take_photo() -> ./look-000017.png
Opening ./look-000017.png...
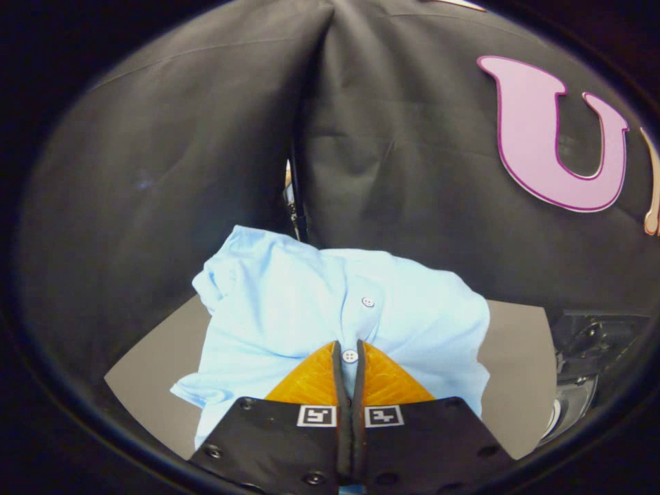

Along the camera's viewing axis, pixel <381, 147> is 32 cm out.
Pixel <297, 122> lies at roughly 31 cm from the camera.
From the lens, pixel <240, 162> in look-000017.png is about 25 cm away.
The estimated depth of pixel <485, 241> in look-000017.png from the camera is 34 cm.
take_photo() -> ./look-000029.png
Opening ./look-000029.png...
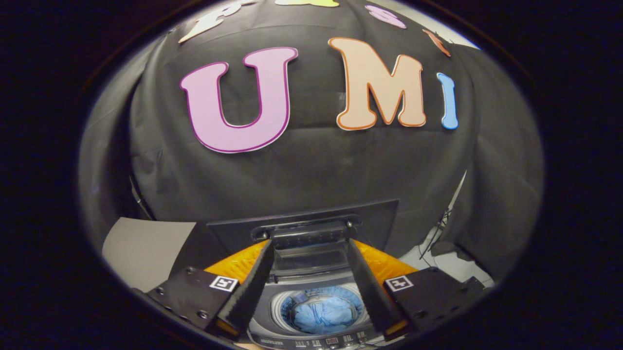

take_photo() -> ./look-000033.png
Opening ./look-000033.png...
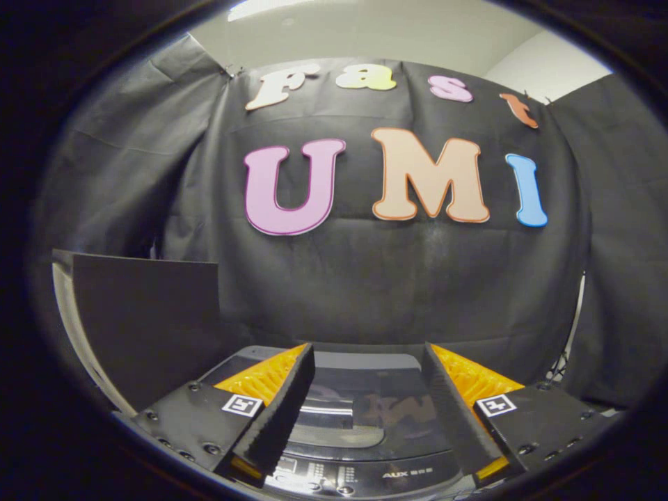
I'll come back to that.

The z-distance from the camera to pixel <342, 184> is 55 cm.
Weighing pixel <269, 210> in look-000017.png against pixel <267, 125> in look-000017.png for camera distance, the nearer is pixel <267, 125> in look-000017.png.
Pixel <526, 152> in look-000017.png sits 21 cm from the camera.
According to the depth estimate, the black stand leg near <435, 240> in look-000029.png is 96 cm from the camera.
